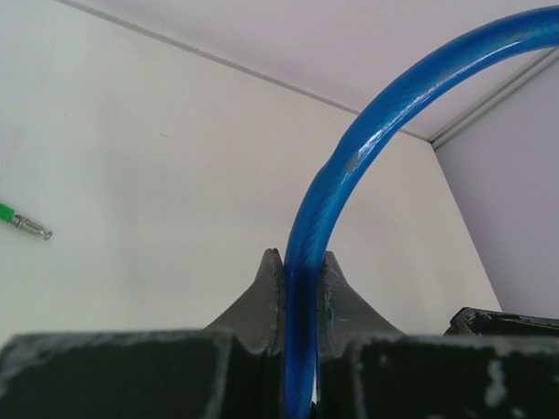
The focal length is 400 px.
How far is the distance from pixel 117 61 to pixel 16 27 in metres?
0.106

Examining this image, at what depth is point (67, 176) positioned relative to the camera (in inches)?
16.20

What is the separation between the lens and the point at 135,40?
0.562 metres

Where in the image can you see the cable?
[304, 294]

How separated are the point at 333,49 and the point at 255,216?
14.08 inches

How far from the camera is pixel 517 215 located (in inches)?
31.17

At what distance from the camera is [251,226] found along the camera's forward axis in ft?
1.663

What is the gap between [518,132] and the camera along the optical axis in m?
0.812

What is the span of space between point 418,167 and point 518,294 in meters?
0.334

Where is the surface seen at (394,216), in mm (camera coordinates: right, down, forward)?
(206, 13, 694)

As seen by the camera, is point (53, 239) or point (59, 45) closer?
point (53, 239)

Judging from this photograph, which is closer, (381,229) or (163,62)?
(163,62)

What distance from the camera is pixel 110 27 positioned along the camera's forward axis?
0.550 meters

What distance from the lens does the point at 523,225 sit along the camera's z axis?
780 mm

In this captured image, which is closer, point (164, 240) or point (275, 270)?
point (275, 270)

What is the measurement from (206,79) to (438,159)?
2.079ft

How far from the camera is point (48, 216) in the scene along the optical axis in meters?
0.382

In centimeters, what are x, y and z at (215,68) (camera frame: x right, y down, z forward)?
(-10.0, -22.2, 62.9)
